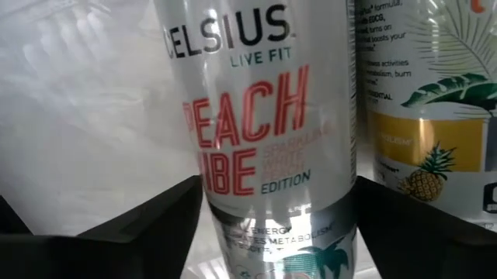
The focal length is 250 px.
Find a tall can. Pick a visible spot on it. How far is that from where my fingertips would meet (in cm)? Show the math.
Where the fingertips would meet: at (274, 186), depth ≈ 11.0 cm
Tall can: at (261, 51), depth ≈ 6.5 cm
Ahead = object depth - fingertip depth = 6.5 - 11.0 = -4.5 cm
Right of the fingertips ≈ -0.7 cm
Down from the fingertips ≈ -4.3 cm
Distance = √(ahead² + right² + down²) = √((-4.5)² + (-0.7)² + (-4.3)²) = 6.3 cm
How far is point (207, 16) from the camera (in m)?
0.063
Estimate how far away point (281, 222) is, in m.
0.082
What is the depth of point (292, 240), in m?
0.084
